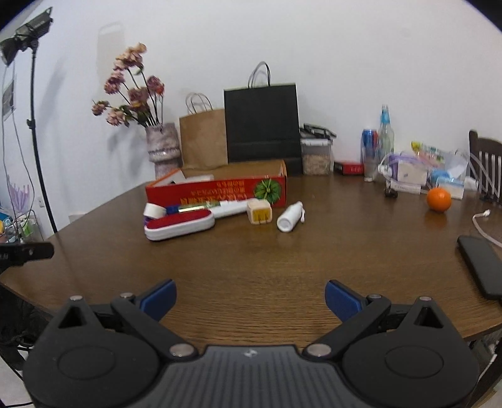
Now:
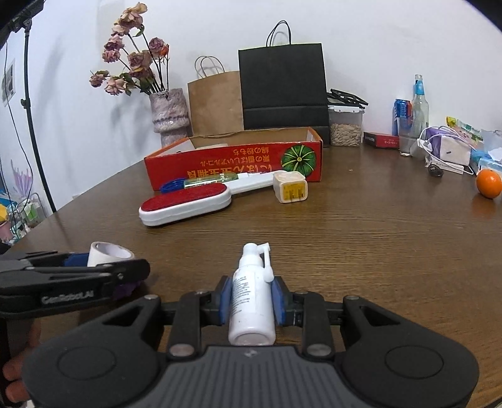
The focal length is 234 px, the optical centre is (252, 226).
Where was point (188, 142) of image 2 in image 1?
[180, 172]
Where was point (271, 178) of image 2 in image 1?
[245, 205]
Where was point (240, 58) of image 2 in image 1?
[225, 98]
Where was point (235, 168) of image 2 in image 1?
[218, 197]
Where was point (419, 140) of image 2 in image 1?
[380, 166]
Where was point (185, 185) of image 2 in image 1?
[179, 210]
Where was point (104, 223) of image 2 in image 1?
[113, 238]
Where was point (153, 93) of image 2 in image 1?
[149, 126]
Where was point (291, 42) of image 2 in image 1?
[269, 83]
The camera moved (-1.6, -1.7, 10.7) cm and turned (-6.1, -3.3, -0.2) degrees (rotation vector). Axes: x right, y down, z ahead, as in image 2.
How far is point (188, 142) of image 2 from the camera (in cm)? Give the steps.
In image 1: (180, 172)
Lens distortion: too large to triangulate
Depth ≈ 59.4 cm
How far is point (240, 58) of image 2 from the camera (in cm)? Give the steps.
In image 1: (225, 98)
Lens distortion: too large to triangulate
Depth ≈ 57.8 cm
